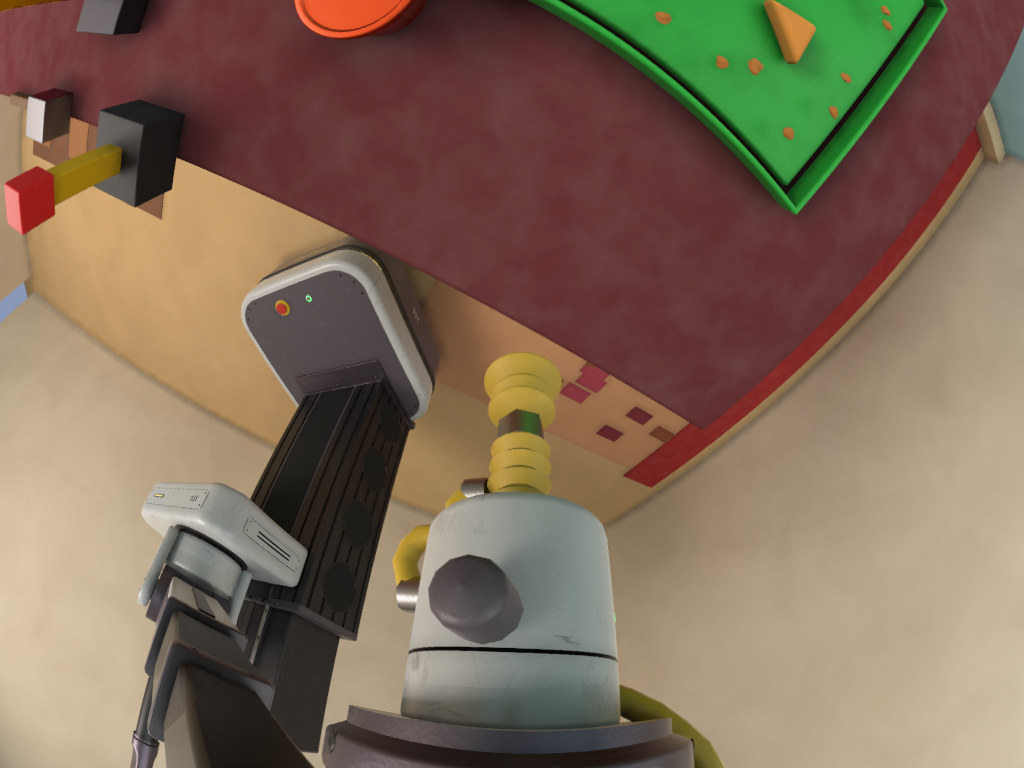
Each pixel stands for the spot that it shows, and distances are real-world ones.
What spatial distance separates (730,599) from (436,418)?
1.374m

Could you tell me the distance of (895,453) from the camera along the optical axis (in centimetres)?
81.0

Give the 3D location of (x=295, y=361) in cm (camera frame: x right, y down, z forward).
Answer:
(-64.4, -6.7, 102.8)

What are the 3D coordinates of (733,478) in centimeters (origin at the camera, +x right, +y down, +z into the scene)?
(94.3, 40.2, 143.0)

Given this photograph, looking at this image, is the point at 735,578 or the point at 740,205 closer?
the point at 740,205

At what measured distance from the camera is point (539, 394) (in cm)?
10.9

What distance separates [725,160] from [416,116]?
0.263m

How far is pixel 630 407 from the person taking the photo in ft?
4.692

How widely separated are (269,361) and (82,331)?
5.868 feet

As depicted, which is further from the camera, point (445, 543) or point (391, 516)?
point (391, 516)

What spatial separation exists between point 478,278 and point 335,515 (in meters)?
0.643

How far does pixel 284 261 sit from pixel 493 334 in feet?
2.452

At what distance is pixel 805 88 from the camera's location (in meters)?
0.191

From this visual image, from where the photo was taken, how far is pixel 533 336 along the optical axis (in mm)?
1243

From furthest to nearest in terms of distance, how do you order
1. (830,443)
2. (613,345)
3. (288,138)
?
(830,443) > (613,345) > (288,138)

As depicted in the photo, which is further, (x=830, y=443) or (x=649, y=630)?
(x=649, y=630)

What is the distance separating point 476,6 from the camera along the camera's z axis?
19.3 cm

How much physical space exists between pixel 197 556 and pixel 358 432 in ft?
1.631

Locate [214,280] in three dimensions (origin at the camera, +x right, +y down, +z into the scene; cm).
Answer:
(-110.8, -38.6, 111.0)

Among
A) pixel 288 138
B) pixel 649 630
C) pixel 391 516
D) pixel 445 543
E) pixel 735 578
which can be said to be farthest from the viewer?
pixel 391 516

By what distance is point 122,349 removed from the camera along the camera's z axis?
4.365 feet

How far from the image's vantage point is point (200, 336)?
1277mm

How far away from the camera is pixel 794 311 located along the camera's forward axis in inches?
13.76
